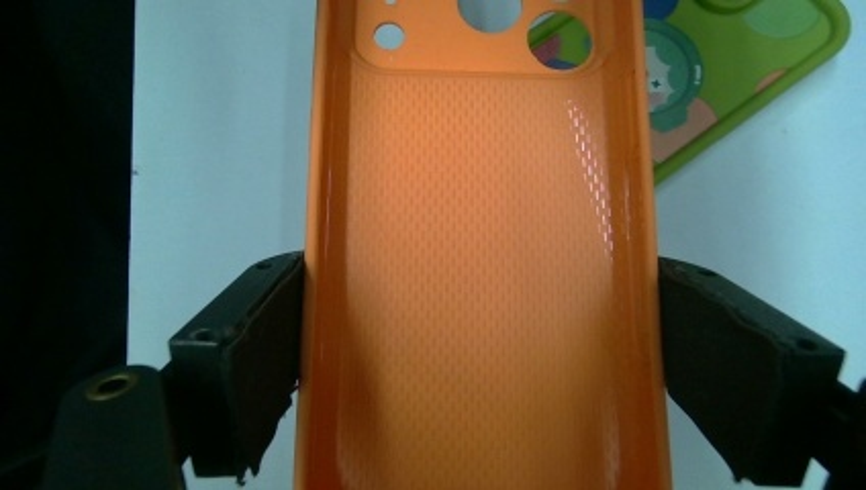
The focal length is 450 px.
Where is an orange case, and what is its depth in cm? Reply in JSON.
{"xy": [483, 384], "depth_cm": 8.4}
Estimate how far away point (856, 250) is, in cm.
16.4
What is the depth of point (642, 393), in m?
0.08
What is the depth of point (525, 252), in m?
0.09
